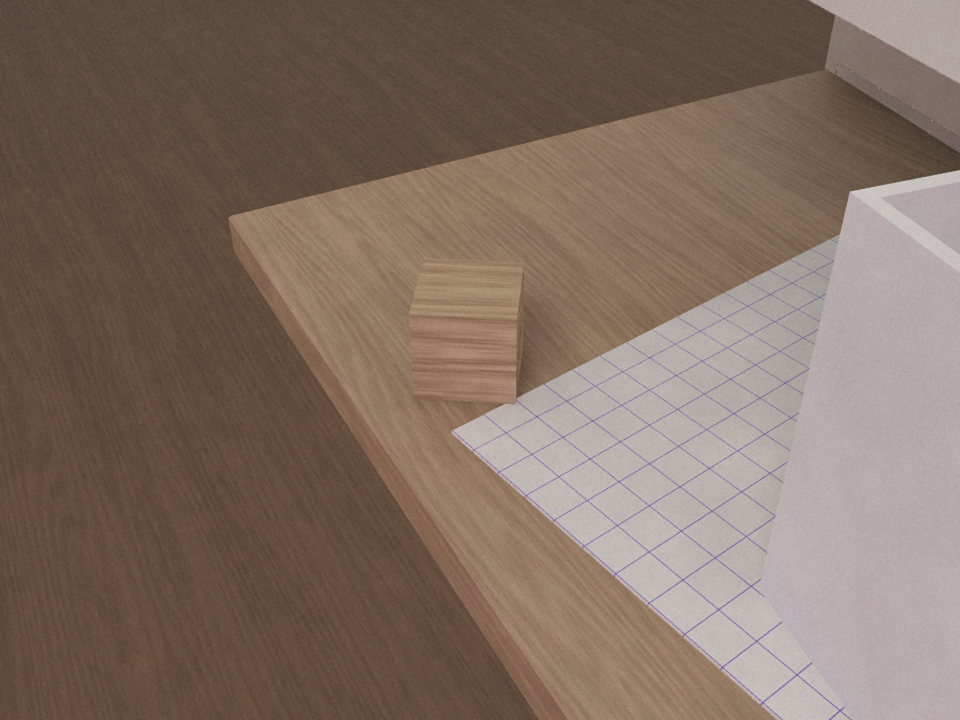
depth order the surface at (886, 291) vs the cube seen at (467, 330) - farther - the cube seen at (467, 330)
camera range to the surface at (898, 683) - 317 mm
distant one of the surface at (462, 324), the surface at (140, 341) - the surface at (140, 341)
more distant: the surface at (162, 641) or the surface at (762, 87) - the surface at (162, 641)
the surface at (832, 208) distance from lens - 631 mm
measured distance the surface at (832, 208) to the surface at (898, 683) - 379 mm
